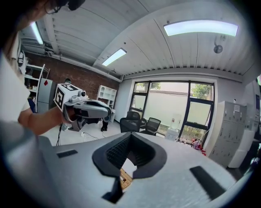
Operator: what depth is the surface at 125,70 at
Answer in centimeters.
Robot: 303.7 cm
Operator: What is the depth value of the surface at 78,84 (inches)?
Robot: 93.2 in
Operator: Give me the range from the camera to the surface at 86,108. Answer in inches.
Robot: 5.2 in
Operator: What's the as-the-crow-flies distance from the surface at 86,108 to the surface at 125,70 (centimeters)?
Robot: 337.2 cm
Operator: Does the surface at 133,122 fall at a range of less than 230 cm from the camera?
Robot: yes
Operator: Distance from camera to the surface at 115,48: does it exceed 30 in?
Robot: yes
